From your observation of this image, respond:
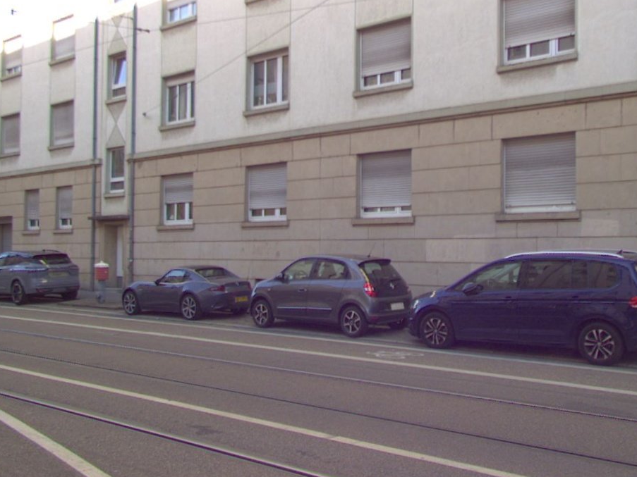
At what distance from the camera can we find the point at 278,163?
790 inches

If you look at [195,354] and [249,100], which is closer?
[195,354]

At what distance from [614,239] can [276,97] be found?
12837mm

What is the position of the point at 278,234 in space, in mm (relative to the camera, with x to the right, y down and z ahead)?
(-1119, -93, 19957)

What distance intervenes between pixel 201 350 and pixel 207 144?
470 inches

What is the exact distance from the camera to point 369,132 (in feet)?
58.8

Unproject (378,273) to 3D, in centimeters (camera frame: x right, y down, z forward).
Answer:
(118, 66, 1376)

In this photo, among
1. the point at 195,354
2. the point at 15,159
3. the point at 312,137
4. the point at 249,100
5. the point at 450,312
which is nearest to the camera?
the point at 195,354

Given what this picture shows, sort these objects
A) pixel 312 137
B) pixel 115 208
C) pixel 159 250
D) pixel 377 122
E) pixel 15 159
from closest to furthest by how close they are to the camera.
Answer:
pixel 377 122 → pixel 312 137 → pixel 159 250 → pixel 115 208 → pixel 15 159

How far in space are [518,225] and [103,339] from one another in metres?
8.76

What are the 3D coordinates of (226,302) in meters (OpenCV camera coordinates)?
(-2.11, 1.44, 16.43)

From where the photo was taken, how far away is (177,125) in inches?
917

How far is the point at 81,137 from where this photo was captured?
2687cm

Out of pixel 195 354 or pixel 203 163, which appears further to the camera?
pixel 203 163

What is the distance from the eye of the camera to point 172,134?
2325cm

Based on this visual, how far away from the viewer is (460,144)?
16143 mm

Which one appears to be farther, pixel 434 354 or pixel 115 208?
pixel 115 208

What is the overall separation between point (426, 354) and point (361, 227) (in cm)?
719

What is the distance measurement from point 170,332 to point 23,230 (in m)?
18.1

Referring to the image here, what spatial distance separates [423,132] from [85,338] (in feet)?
29.1

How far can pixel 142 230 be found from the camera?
2424 centimetres

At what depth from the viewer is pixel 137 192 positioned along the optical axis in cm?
2445

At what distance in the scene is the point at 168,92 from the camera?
78.7 ft
